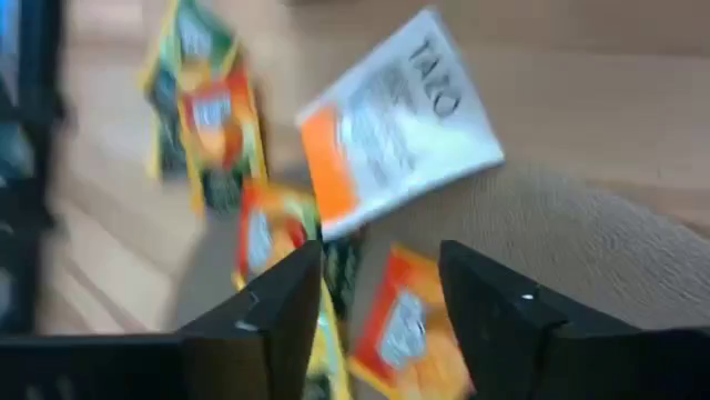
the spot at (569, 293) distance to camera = 0.116 meters
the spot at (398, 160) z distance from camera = 0.146 meters
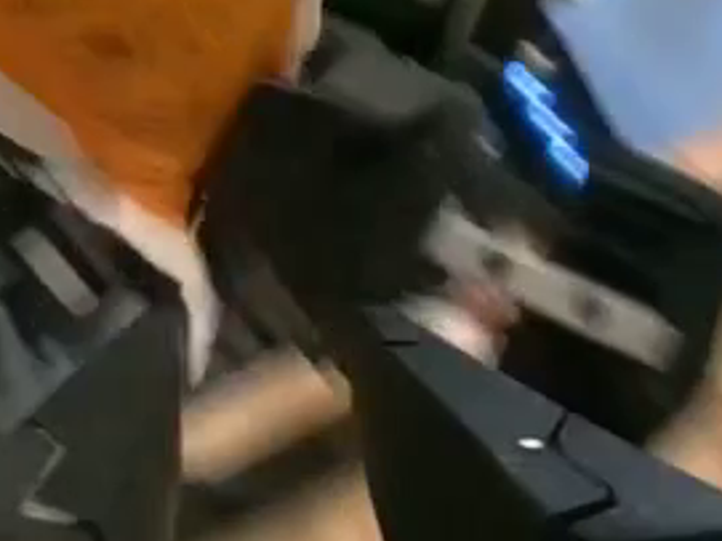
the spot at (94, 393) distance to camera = 0.079 meters
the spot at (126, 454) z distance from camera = 0.068 meters
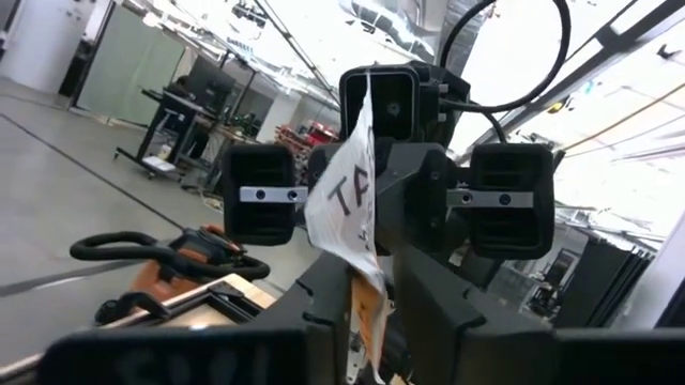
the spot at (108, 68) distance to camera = 4.587 meters
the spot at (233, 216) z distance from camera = 0.212 meters
